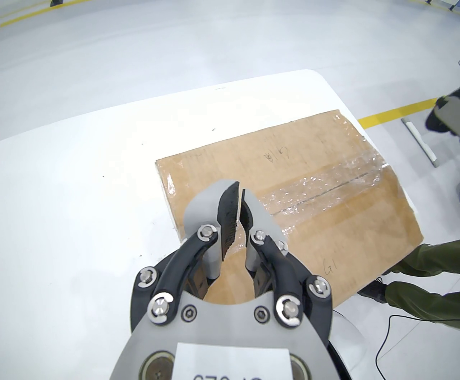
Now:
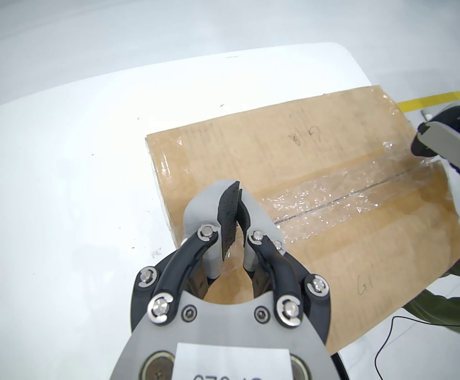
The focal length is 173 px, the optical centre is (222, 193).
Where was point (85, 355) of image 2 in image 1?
[98, 356]
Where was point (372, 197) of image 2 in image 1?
[331, 198]
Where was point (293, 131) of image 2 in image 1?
[267, 152]
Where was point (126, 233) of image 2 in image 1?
[134, 242]
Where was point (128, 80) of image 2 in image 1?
[132, 111]
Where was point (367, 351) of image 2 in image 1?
[367, 351]
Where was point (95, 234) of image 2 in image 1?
[107, 245]
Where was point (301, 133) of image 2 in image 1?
[273, 152]
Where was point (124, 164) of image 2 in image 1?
[131, 183]
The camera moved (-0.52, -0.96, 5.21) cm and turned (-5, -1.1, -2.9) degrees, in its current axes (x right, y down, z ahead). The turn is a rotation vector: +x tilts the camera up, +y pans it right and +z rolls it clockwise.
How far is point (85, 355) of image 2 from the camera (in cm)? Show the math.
Match in image 1: (98, 356)
Lens distortion: too large to triangulate
Estimated depth ≈ 23.5 cm
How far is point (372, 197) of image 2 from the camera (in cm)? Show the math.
Match in image 1: (331, 198)
Lens distortion: too large to triangulate
Estimated depth ≈ 17.4 cm
